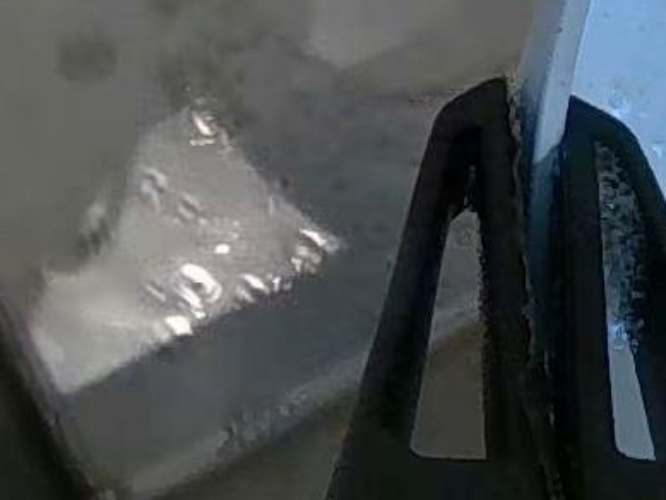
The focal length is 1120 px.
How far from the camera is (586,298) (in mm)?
103

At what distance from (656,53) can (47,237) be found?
12.04 inches

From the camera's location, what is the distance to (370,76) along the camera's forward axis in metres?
0.453

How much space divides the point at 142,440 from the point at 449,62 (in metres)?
0.193

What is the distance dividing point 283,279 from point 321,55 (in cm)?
9.2

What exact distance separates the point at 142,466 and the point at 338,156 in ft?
0.458

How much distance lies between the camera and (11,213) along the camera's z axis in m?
0.418

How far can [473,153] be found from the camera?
124 mm

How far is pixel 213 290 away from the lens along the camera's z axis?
0.433 meters

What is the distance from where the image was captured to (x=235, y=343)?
43.3 centimetres

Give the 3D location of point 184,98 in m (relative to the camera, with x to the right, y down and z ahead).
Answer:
(-0.057, -0.059, 0.435)

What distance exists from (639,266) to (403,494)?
0.040 meters

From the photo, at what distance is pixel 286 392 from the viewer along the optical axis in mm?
437

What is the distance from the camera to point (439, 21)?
0.460 meters

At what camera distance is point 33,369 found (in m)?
0.414

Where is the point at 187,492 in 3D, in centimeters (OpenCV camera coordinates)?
(-5.2, 8.7, 41.6)

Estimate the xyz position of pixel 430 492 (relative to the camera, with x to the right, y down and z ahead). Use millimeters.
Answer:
(8, 18, 85)
